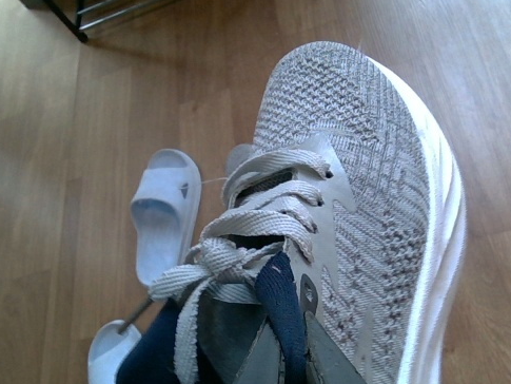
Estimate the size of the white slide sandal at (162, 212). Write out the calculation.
Physical span ≈ 24.0 cm
Edges: (146, 286), (177, 150)
Span in pixels = √((177 - 146)² + (286 - 150)²) = 139 px
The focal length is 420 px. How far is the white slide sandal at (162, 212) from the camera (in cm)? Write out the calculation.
Distance from the camera = focal length × physical span / span in pixels = 420 × 24.0 / 139 = 72.5 cm
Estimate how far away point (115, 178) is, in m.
0.78
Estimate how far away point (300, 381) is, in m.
0.08
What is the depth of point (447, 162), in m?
0.16
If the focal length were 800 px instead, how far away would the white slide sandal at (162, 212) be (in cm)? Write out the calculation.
Distance from the camera = focal length × physical span / span in pixels = 800 × 24.0 / 139 = 138.1 cm
